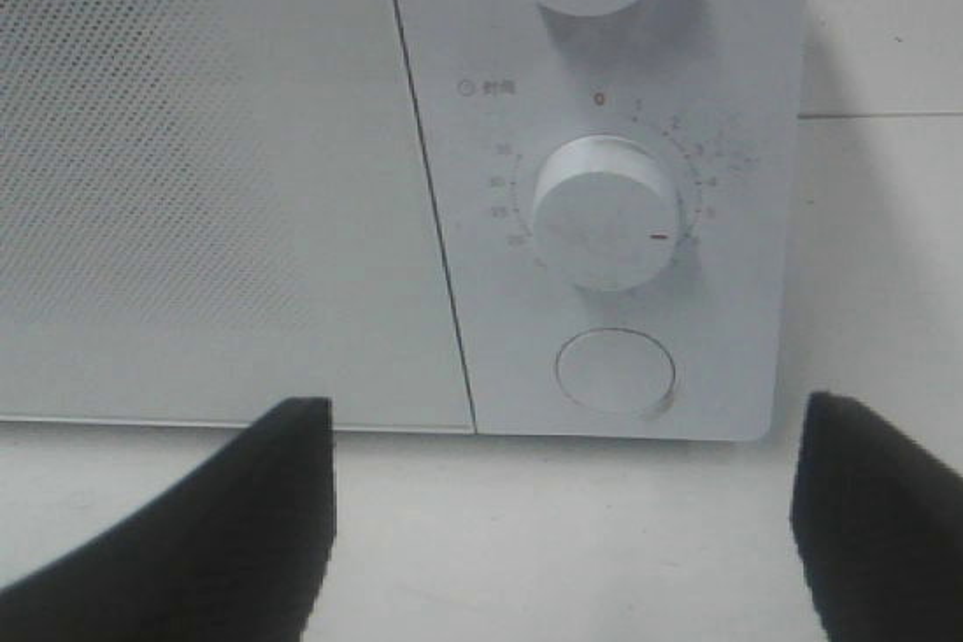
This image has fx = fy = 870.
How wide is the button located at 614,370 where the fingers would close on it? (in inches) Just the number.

1.4

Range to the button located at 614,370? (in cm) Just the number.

26.7

